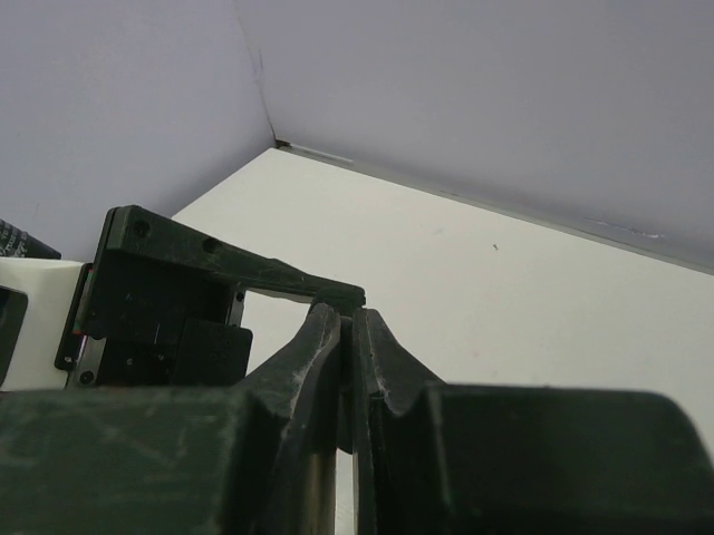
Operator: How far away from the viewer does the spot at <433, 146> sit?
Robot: Looks like 69.3 cm.
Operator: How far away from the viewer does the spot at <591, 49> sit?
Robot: Looks like 47.8 cm.
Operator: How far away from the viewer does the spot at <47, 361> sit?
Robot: Looks like 19.0 cm.
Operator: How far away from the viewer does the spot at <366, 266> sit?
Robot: Looks like 61.3 cm.
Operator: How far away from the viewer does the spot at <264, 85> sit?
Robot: Looks like 84.2 cm.
